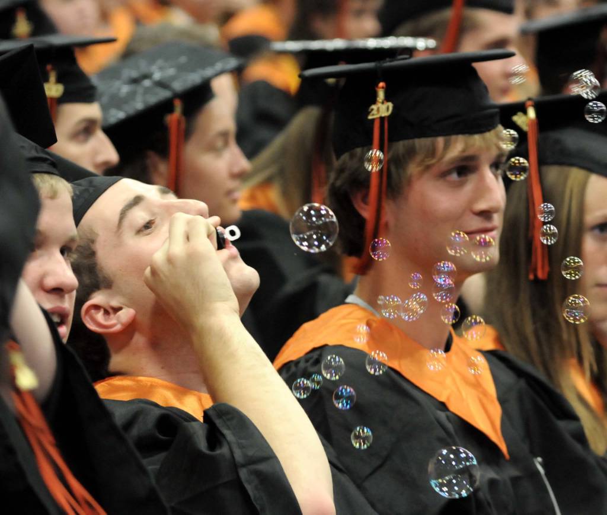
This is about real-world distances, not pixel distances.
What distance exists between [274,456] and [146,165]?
4.15 meters

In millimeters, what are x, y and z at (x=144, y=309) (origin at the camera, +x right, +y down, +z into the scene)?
(-354, 115, 4910)

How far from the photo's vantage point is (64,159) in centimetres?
548

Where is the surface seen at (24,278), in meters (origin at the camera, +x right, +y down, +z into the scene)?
(-0.50, 0.04, 3.93)

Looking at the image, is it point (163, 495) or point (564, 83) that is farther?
point (564, 83)

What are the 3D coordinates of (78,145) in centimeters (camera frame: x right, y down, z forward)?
(-75, -37, 735)

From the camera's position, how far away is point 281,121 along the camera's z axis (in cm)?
1241

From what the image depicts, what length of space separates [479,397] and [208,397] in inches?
41.8

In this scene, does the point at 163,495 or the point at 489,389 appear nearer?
the point at 163,495

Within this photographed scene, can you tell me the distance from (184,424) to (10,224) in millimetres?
1388

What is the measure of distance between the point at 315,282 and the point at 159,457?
428 centimetres

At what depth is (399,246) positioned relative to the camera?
224 inches

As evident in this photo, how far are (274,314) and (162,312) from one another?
3.49m

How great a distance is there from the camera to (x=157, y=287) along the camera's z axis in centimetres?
455

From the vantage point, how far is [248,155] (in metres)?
11.8

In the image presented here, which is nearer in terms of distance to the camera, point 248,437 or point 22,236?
point 22,236

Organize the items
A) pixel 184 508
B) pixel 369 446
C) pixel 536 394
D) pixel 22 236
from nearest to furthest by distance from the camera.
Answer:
pixel 22 236, pixel 184 508, pixel 369 446, pixel 536 394

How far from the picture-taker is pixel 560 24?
8687mm

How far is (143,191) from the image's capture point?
5020 millimetres

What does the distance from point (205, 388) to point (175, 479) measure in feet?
3.52

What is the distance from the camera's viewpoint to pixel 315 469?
4.16 m

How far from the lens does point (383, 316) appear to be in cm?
563

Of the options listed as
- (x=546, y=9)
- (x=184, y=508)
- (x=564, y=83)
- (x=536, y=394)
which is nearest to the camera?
(x=184, y=508)
